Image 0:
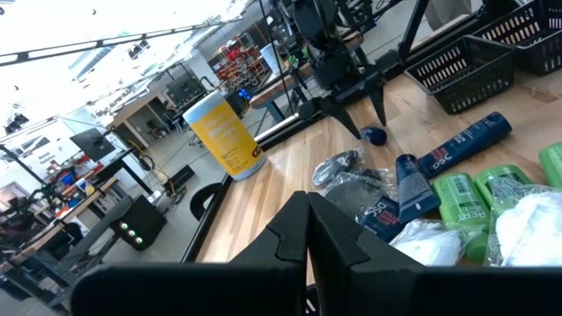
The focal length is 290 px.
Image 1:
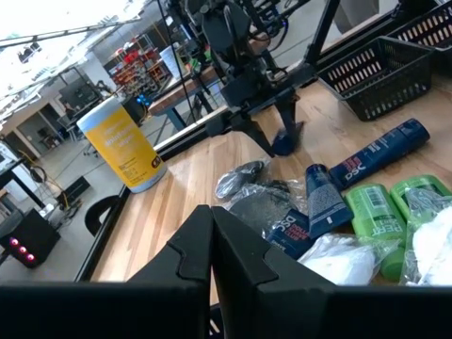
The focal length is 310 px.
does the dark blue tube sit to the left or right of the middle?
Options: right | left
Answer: right
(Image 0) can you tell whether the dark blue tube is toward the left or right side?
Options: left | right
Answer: right
